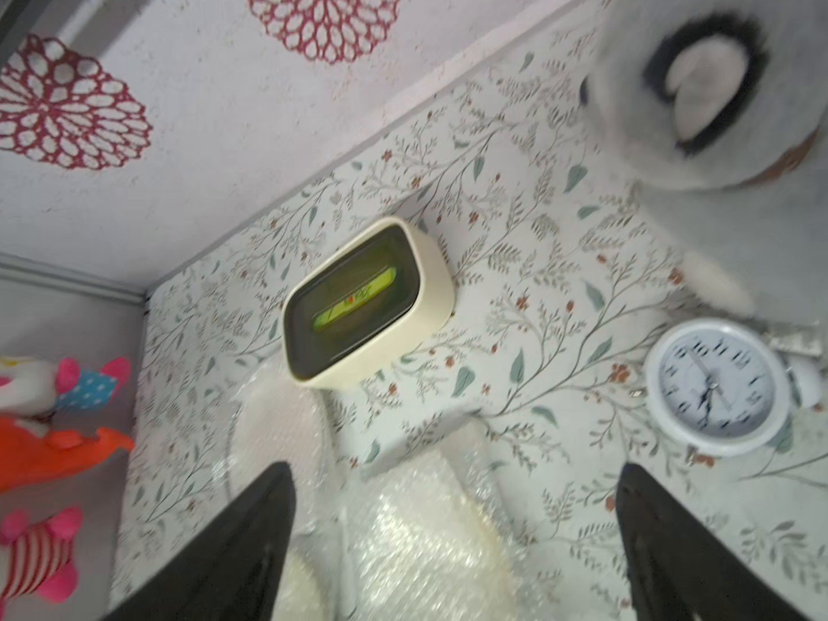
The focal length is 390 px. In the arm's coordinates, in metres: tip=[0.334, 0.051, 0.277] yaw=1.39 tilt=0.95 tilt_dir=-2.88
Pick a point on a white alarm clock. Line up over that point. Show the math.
White alarm clock: at (719, 381)
Where the gripper would land: (627, 446)
Gap right in the picture ~ 0.071 m
Gap up in the picture ~ 0.041 m
Picture right, in the arm's axes = (cos(yaw), sin(yaw)) = (cos(1.39), sin(1.39)) = (0.180, 0.984)
Picture up, in the arm's axes = (-sin(yaw), cos(yaw)) = (-0.984, 0.180)
Move = gap right * picture right + gap up * picture up = 0.071 * (0.180, 0.984) + 0.041 * (-0.984, 0.180) = (-0.028, 0.077) m
Target = tip + move = (0.334, 0.051) + (-0.028, 0.077) = (0.306, 0.128) m
Length of the move = sqrt((-0.028)**2 + 0.077**2) = 0.082 m
Lined up before the move (within 0.02 m)? 0.082 >= 0.02, so no
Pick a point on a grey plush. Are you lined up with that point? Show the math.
Grey plush: at (819, 239)
Where the gripper would land: (627, 446)
Gap right in the picture ~ 0.127 m
Gap up in the picture ~ 0.105 m
Picture right, in the arm's axes = (cos(yaw), sin(yaw)) = (cos(1.39), sin(1.39)) = (0.180, 0.984)
Picture up, in the arm's axes = (-sin(yaw), cos(yaw)) = (-0.984, 0.180)
Move = gap right * picture right + gap up * picture up = 0.127 * (0.180, 0.984) + 0.105 * (-0.984, 0.180) = (-0.080, 0.144) m
Target = tip + move = (0.334, 0.051) + (-0.080, 0.144) = (0.254, 0.195) m
Length of the move = sqrt((-0.080)**2 + 0.144**2) = 0.165 m
Lined up (within 0.02 m)? 0.165 >= 0.02, so no
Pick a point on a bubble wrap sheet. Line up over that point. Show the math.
Bubble wrap sheet: at (438, 557)
Where the gripper would land: (627, 446)
Gap right in the picture ~ -0.177 m
Gap up in the picture ~ -0.094 m
Picture right, in the arm's axes = (cos(yaw), sin(yaw)) = (cos(1.39), sin(1.39)) = (0.180, 0.984)
Picture up, in the arm's axes = (-sin(yaw), cos(yaw)) = (-0.984, 0.180)
Move = gap right * picture right + gap up * picture up = -0.177 * (0.180, 0.984) + (-0.094) * (-0.984, 0.180) = (0.061, -0.191) m
Target = tip + move = (0.334, 0.051) + (0.061, -0.191) = (0.395, -0.140) m
Length of the move = sqrt(0.061**2 + (-0.191)**2) = 0.201 m
Lined up before the move (within 0.02 m)? 0.201 >= 0.02, so no
